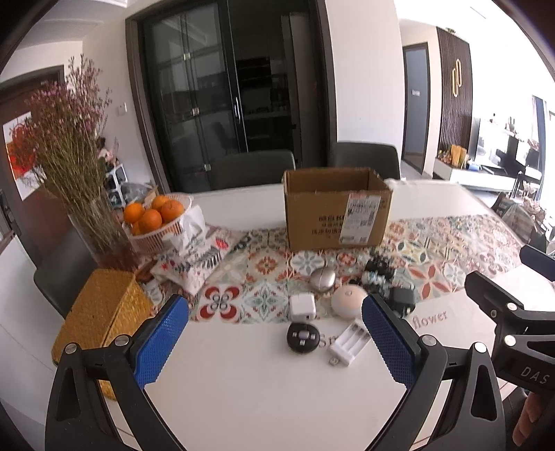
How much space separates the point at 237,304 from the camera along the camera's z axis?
1.352 ft

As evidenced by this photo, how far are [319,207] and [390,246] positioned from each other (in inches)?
9.03

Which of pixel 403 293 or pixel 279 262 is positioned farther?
pixel 279 262

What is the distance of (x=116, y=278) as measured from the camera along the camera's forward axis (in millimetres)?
359

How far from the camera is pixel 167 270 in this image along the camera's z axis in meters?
0.446

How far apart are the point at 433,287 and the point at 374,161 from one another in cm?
76.1

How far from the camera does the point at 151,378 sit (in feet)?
0.203

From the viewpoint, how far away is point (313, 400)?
249mm

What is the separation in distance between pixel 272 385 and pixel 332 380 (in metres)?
0.095

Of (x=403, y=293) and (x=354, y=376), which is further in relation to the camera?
(x=403, y=293)

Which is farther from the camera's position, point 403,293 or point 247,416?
point 403,293

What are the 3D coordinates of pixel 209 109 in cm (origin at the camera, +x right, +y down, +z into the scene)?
(-52.6, -101.0, 143.1)

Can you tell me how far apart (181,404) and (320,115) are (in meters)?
1.901

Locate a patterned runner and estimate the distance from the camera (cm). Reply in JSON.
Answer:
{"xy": [264, 264], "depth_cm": 49.7}

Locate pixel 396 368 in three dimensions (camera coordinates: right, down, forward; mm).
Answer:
(50, 55, 65)

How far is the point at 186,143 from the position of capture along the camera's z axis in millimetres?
1600

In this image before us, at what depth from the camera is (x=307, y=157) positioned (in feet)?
5.974

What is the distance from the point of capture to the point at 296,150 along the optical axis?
70.44 inches
